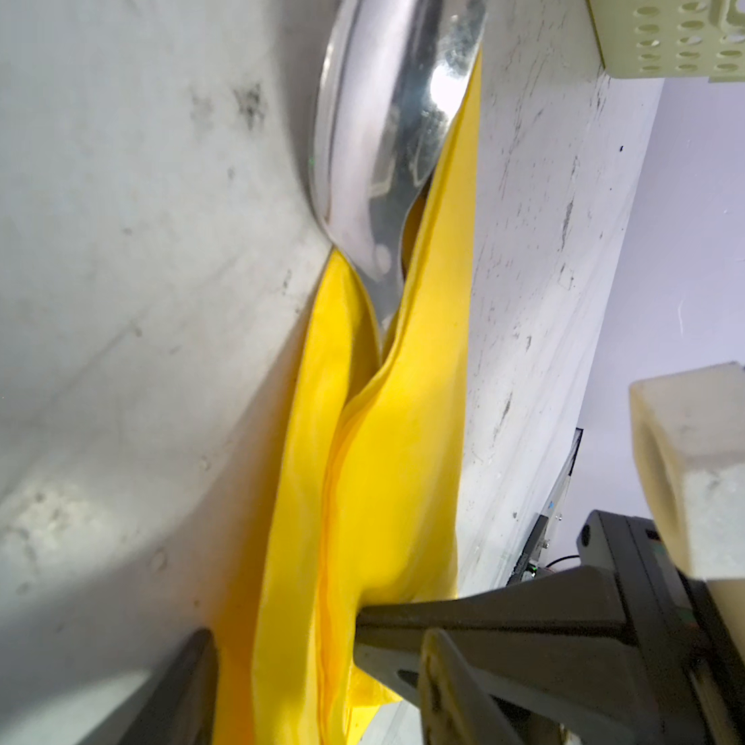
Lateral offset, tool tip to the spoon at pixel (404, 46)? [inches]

0.6 inches to the right.

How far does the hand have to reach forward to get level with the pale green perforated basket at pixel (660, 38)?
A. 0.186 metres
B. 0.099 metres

A

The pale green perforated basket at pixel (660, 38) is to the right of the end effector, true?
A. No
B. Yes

B

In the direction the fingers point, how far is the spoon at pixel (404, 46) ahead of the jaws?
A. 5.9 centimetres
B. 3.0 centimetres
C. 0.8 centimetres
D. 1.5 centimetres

B

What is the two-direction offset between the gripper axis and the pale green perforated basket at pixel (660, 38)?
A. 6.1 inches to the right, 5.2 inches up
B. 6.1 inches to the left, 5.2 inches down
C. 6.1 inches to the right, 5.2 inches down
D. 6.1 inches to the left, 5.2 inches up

A

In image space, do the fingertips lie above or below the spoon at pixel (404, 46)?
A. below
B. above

A

